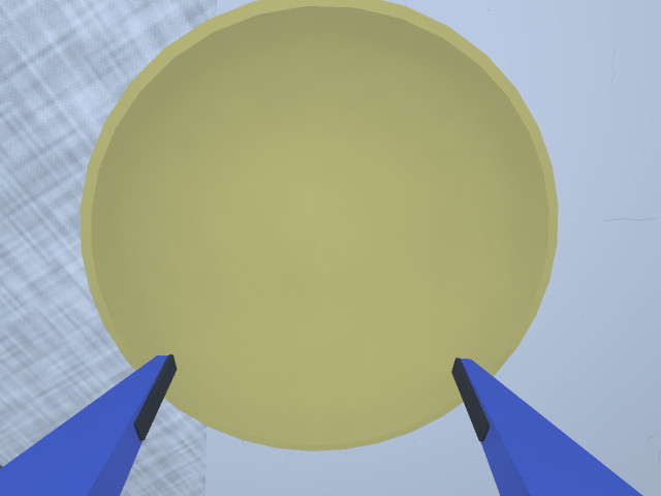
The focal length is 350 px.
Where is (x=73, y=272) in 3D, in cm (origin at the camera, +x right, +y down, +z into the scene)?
(-11.4, 1.1, 15.6)

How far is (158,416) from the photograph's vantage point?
0.594ft

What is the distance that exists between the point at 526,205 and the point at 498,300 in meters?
0.037

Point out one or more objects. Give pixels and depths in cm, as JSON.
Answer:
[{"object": "bowl", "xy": [319, 220], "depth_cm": 15.0}]

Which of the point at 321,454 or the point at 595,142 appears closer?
the point at 595,142

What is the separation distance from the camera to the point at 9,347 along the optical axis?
0.164m

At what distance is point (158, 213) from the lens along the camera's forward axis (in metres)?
0.126

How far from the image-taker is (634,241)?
0.167m

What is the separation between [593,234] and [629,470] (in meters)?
0.161

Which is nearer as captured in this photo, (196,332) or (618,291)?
(196,332)

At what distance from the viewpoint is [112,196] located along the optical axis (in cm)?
10.7

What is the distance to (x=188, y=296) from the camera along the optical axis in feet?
0.461

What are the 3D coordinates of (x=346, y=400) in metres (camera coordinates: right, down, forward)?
(0.007, 0.064, 0.147)

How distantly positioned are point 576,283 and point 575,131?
0.073 metres

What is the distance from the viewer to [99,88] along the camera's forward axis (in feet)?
0.442

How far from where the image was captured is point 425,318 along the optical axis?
0.153m

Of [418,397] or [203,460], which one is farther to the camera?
[203,460]

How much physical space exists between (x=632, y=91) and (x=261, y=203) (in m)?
0.162
